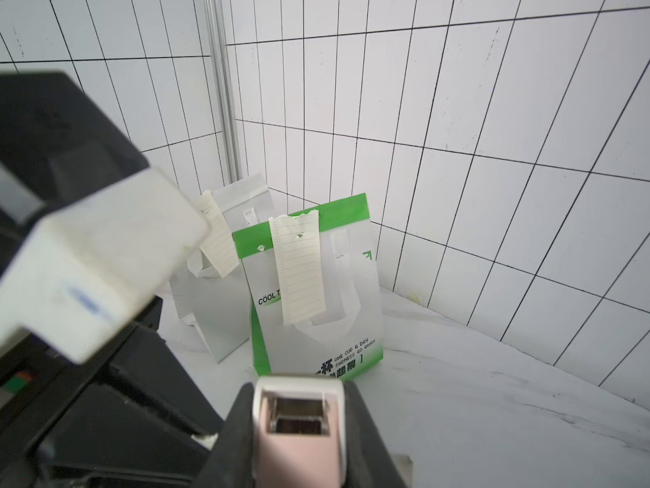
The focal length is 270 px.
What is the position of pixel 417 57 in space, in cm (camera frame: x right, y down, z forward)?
(14.2, -27.5, 45.0)

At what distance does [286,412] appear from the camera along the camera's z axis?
0.075 meters

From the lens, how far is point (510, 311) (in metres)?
0.523

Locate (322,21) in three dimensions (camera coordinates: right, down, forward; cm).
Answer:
(-0.7, -38.5, 50.8)

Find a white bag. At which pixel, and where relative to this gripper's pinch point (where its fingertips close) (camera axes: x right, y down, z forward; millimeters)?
[213, 312], offset (-181, 58, 350)

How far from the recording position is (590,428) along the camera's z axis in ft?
1.400

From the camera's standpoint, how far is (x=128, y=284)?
4.4 centimetres

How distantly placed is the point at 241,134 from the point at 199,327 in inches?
20.58

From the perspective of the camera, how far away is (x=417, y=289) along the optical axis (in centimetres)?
61.8

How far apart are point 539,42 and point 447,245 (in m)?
0.295

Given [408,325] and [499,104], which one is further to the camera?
[408,325]

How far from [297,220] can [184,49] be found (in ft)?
1.808

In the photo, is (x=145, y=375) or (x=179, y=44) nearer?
(x=145, y=375)

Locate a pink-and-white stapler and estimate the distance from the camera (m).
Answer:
[299, 448], 0.067 m

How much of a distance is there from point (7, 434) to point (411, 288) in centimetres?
62.3

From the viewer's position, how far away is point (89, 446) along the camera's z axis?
0.076m

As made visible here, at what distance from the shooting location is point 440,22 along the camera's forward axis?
417 millimetres

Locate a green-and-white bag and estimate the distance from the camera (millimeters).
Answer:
[293,346], 360 millimeters

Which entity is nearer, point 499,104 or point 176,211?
point 176,211

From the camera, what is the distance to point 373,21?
1.518ft
